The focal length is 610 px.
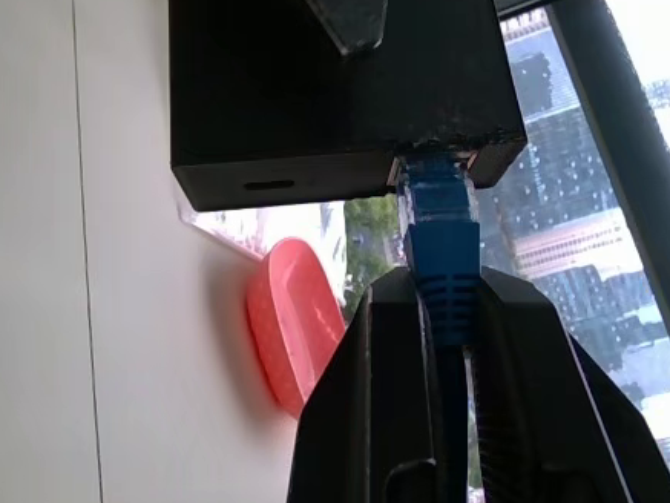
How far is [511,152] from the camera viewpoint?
11.0cm

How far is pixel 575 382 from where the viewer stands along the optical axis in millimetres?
66

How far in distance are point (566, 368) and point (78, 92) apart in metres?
0.380

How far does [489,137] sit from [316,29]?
37mm

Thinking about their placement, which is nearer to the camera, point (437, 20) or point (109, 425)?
point (437, 20)

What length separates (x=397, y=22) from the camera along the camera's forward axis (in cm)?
11.0

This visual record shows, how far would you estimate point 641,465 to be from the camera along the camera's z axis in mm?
62

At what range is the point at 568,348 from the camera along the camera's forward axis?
71 millimetres

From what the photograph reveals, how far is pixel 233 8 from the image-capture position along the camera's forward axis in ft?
0.364

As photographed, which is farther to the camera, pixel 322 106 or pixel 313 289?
pixel 313 289

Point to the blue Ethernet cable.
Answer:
[439, 224]

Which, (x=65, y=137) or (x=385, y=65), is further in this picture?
(x=65, y=137)

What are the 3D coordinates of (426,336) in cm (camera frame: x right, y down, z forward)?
(1.2, 1.1, 7.8)

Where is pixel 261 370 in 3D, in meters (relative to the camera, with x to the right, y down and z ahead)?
(-0.060, 0.097, 0.494)

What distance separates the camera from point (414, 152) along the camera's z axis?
4.19 inches

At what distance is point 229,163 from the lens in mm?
104

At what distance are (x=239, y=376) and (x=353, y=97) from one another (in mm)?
380
